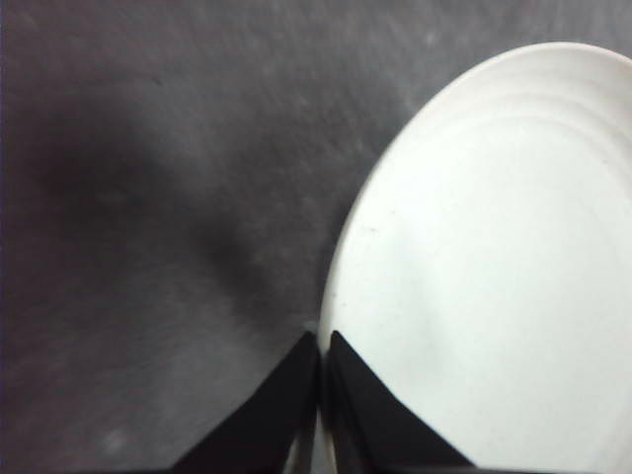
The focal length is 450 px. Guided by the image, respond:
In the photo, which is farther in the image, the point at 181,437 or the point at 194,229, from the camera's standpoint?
the point at 194,229

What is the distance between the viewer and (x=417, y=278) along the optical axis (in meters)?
0.16

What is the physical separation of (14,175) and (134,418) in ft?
0.51

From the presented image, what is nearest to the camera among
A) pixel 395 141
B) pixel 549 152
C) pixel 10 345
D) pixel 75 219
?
pixel 395 141

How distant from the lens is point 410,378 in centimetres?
15.2

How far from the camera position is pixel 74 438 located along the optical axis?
0.23 meters

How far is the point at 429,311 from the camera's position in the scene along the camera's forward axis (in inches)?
6.30

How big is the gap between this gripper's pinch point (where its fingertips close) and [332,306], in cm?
1.5

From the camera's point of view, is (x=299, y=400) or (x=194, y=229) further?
(x=194, y=229)

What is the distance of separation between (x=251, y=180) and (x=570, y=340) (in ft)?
0.72

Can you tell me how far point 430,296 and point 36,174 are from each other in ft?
0.78

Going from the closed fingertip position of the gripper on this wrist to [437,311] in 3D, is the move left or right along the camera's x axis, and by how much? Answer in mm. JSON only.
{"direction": "right", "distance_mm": 40}

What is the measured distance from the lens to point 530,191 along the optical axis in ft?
0.58

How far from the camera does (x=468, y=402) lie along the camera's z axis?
16.4cm

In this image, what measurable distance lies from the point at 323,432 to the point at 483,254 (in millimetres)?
96

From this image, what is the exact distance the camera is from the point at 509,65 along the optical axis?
15.3 centimetres

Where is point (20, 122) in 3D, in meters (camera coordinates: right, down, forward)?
(-0.182, -0.069, 0.270)

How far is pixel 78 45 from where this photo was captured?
29.9 centimetres

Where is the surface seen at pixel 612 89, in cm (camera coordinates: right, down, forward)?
(11.2, -5.7, 17.4)

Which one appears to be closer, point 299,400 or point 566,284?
point 299,400

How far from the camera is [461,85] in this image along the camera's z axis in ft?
0.48

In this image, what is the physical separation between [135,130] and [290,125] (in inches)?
4.39

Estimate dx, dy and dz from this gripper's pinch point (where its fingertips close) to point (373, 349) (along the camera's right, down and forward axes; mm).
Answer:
(15, 6, 22)

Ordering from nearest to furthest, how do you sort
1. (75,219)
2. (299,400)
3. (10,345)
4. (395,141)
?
(299,400), (395,141), (10,345), (75,219)

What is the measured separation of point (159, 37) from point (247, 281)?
190 millimetres

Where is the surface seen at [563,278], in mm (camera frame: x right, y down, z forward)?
(99, 17, 186)

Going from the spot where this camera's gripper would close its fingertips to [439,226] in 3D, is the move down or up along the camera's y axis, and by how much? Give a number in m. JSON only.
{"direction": "up", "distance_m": 0.034}
